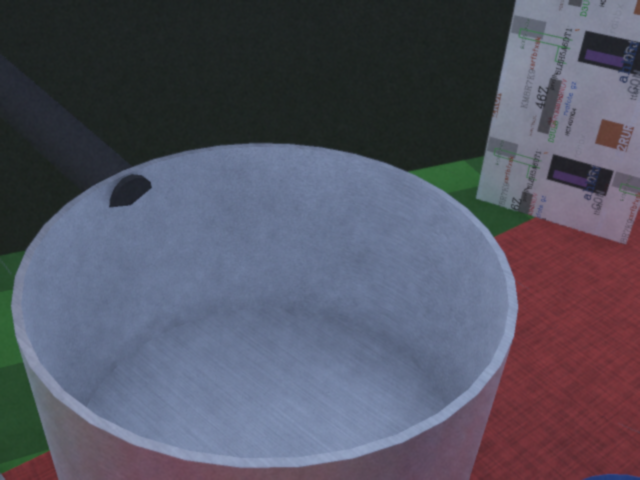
Please report the distance between the lens and the spot at (534, 407). Use centimeters. No need to be exact.
Answer: Around 35 cm
Depth check: which is nearer the camera, the spot at (28, 145) or the pot at (254, 312)?
Answer: The pot at (254, 312)
Now find how far the pot at (254, 312) is from the spot at (539, 117). Use centimeters. No need to be exact.
Answer: Around 20 cm
Between the spot at (95, 302) and the spot at (273, 230), what's the distance (centimeters)? No need to be exact.
Answer: Around 9 cm
Which sits further from the lens, the spot at (539, 117) or the spot at (95, 302)?
Answer: The spot at (539, 117)
Determine whether the spot at (438, 280) is positioned at a distance of less than 60 cm from the camera. Return a boolean.
Answer: True
Depth of the spot at (59, 334) from the viewer (centimeters)? No need to be exact.
Answer: Around 29 cm
Where along the depth axis is the spot at (273, 230), counting from the camera (centimeters)? No need to be exact.
Answer: Around 36 cm
